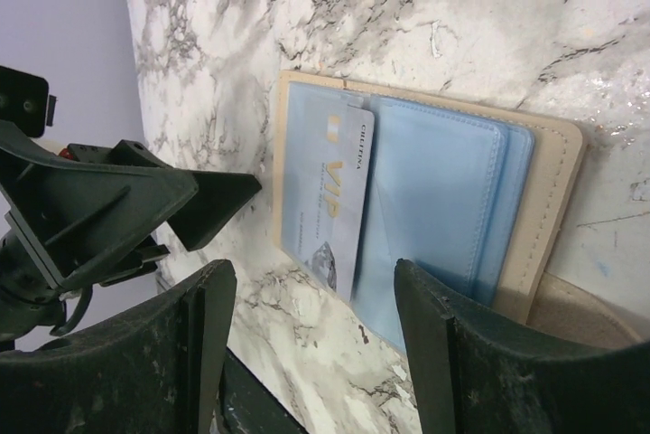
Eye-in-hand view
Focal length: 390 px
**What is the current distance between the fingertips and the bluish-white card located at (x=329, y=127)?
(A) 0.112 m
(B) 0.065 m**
(B)

